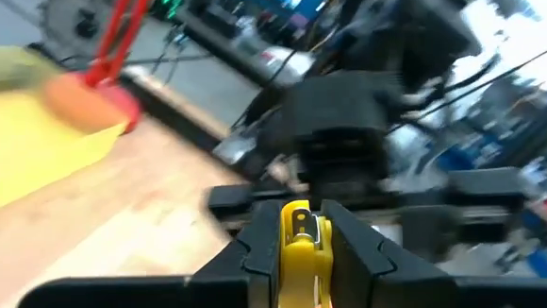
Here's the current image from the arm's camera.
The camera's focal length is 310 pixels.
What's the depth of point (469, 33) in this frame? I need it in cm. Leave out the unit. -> 18.5
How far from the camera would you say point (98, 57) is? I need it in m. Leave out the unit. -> 0.490
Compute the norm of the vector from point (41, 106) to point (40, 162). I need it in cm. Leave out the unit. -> 20.6
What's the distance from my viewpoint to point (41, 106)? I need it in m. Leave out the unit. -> 0.450
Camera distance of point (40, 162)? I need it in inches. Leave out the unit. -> 11.8
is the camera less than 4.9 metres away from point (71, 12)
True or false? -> true
